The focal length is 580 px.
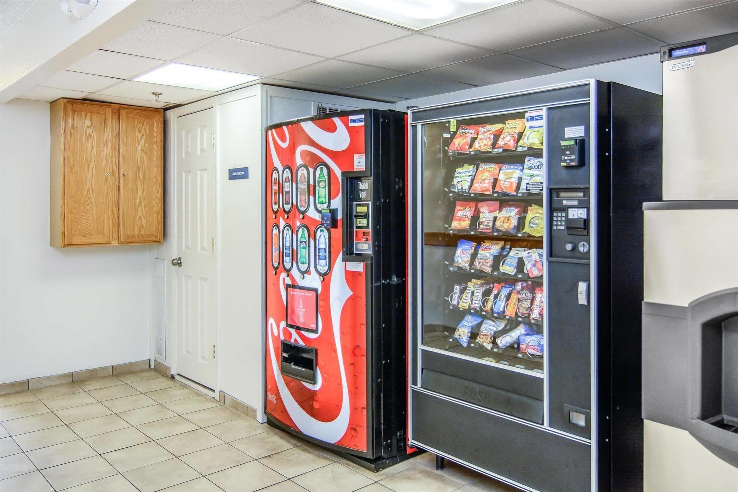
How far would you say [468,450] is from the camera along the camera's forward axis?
2.89 m

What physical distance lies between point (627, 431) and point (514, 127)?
1.43 m

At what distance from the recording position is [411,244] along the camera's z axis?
10.2 ft

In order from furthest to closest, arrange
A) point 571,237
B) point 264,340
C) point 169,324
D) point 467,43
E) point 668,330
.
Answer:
point 169,324 > point 264,340 > point 467,43 > point 571,237 > point 668,330

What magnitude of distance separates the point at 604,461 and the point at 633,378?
1.25ft

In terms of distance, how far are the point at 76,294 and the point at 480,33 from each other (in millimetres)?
3910

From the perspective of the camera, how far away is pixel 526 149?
102 inches

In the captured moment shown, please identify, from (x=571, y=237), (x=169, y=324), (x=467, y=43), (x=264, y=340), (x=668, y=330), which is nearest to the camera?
(x=668, y=330)

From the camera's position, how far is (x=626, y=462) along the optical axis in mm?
2506

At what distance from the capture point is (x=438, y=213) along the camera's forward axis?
3.08 metres

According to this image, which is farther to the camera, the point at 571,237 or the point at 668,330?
the point at 571,237

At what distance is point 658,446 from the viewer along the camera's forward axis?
209 cm

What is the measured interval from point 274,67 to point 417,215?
1.26 m

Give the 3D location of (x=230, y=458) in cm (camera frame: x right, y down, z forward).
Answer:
(-80, 123, 335)

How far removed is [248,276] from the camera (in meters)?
4.03

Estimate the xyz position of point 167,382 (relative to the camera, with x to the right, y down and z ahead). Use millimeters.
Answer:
(-1696, 1150, 4871)

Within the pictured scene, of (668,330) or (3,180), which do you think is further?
(3,180)

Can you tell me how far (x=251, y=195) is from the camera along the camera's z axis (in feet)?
13.0

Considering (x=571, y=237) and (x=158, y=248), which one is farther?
(x=158, y=248)

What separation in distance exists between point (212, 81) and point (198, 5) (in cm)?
152

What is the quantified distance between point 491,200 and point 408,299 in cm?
69

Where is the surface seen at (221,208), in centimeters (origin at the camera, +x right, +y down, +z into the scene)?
(-109, -28, 429)

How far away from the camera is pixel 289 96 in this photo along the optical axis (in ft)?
13.2
